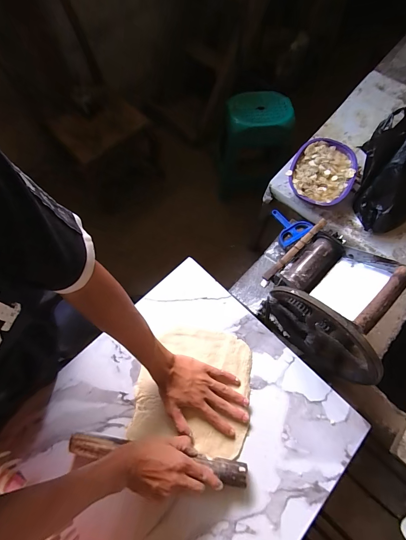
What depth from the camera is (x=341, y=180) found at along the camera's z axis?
3.234ft

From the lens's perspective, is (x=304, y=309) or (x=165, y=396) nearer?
(x=165, y=396)

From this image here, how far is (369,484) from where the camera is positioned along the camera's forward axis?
0.84m

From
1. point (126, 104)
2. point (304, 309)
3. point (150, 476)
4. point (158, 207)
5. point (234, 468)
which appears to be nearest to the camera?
point (150, 476)

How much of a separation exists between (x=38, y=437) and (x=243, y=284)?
614mm

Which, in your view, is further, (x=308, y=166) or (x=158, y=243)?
(x=158, y=243)

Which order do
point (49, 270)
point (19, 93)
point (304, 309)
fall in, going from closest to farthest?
point (49, 270)
point (304, 309)
point (19, 93)

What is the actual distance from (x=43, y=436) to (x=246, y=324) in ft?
1.44

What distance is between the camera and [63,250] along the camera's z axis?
0.32 metres

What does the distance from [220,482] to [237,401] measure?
0.409 ft

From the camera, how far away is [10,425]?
1.807 ft

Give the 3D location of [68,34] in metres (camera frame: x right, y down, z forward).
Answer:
(-0.610, -1.075, 1.209)

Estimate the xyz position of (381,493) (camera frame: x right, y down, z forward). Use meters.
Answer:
(0.504, 0.627, 0.824)

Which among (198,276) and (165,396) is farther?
(198,276)

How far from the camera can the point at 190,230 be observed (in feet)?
6.24

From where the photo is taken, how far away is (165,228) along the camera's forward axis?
1943 millimetres

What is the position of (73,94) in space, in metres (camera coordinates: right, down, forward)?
(-0.634, -0.864, 1.325)

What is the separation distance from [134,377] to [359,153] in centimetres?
112.1

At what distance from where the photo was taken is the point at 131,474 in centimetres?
44.1

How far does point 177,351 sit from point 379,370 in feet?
1.23

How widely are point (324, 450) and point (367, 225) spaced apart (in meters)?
0.74

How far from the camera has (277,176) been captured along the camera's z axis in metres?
1.07

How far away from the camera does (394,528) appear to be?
78.9 centimetres
